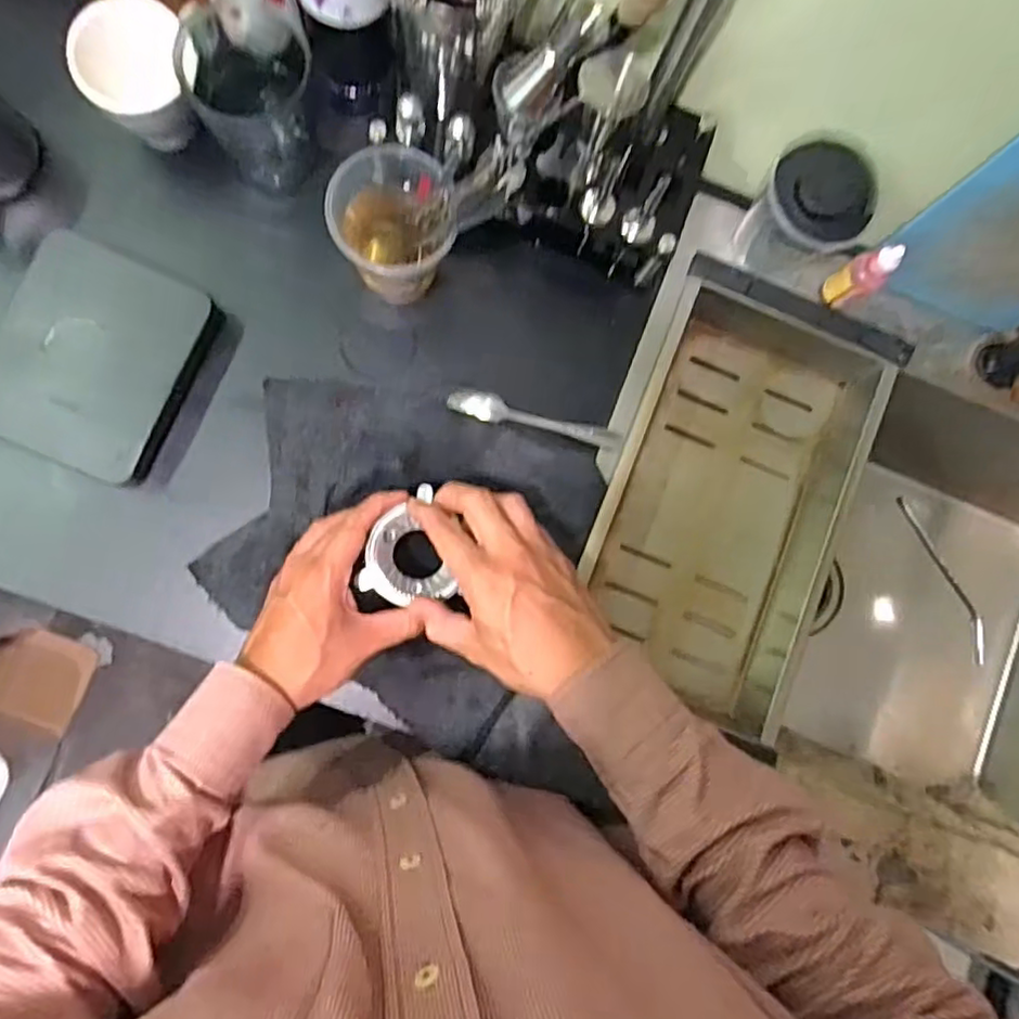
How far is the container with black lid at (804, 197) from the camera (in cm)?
54.0
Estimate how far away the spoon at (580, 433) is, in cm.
56.4
